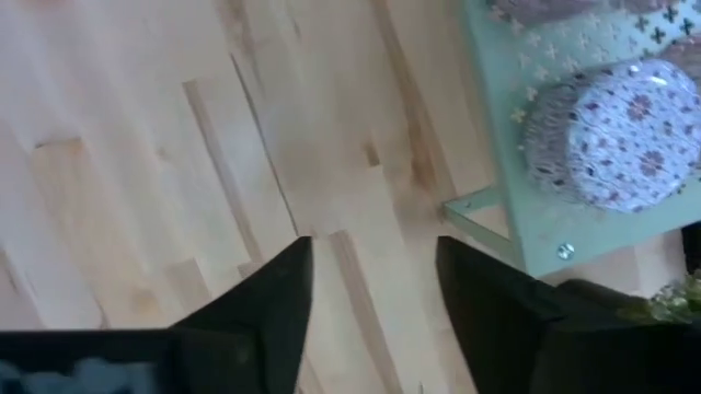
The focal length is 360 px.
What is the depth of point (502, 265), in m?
0.087
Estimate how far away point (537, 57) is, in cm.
16.8
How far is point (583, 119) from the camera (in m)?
0.134
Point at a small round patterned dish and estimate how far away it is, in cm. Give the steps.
Position in the image: (615, 130)
Edge pixels: (612, 66), (612, 210)
Span in pixels = 210 - 66 = 144 px
Actual span ≈ 5.7 cm
Distance from the camera = focal length · actual span / span in pixels = 360 · 5.7 / 144 = 14.2 cm
